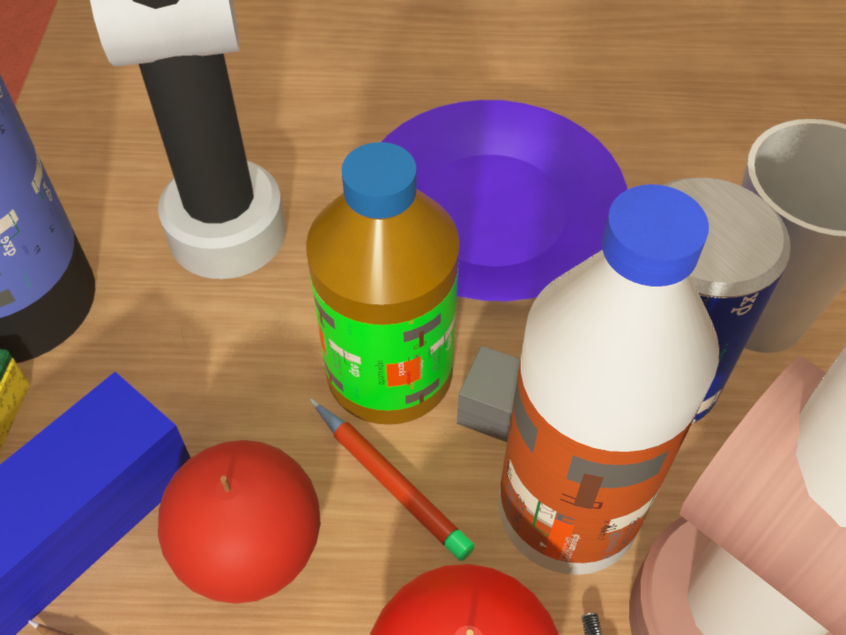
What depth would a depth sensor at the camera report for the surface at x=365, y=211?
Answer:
Somewhere near 0.375 m.
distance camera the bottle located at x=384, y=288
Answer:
About 0.391 m from the camera.
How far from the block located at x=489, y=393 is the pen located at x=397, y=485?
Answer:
roughly 0.063 m
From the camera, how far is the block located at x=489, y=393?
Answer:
Depth: 0.455 m.
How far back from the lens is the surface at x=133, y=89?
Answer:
0.625 m or so.
